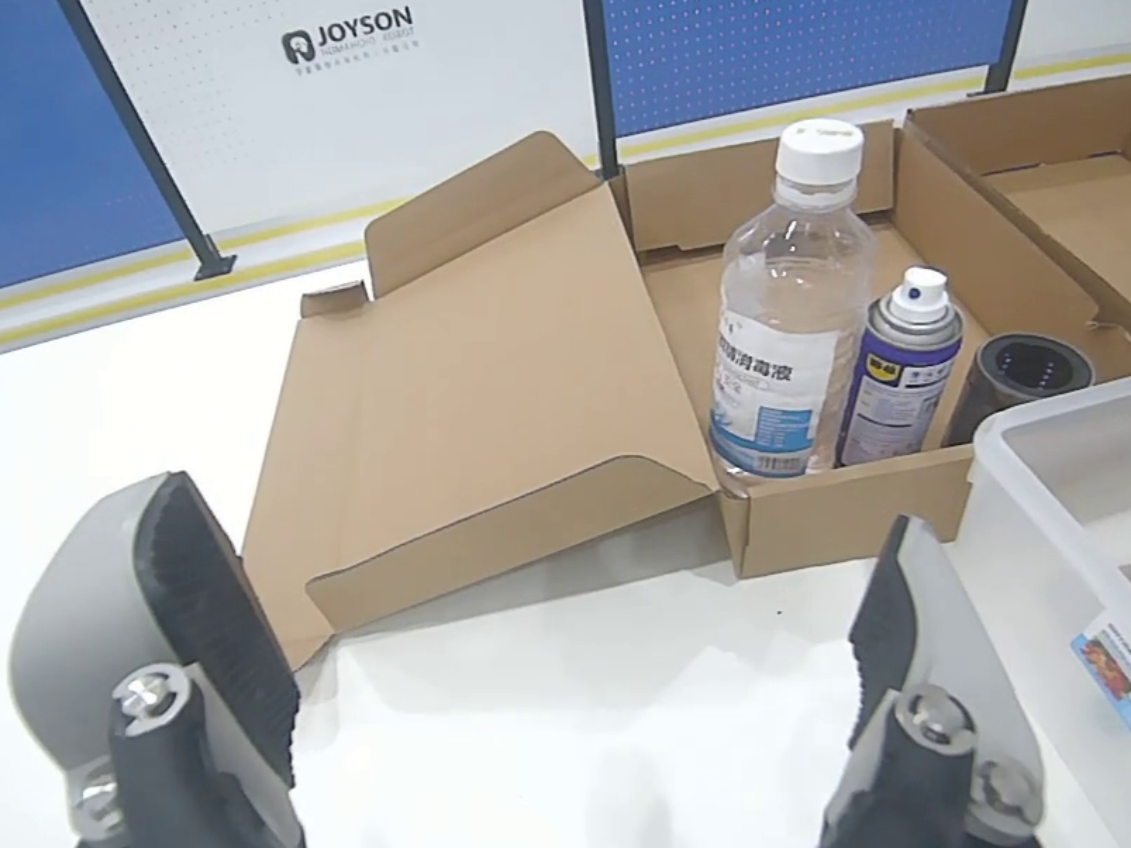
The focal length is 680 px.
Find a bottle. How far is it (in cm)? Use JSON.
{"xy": [796, 265], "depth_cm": 26.9}
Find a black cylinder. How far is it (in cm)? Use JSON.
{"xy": [1016, 368], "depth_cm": 32.1}
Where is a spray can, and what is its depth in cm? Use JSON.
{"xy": [916, 327], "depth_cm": 29.4}
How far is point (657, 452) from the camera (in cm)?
31.6
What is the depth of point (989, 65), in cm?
231.4
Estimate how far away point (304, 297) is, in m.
0.535
